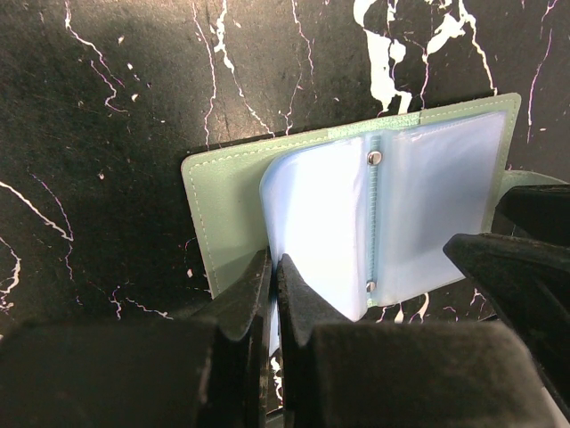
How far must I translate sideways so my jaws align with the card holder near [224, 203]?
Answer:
About 1.9 centimeters left.
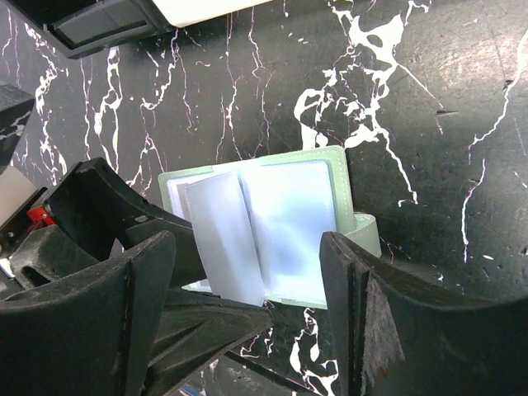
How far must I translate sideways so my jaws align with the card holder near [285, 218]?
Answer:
About 2.2 centimeters right.
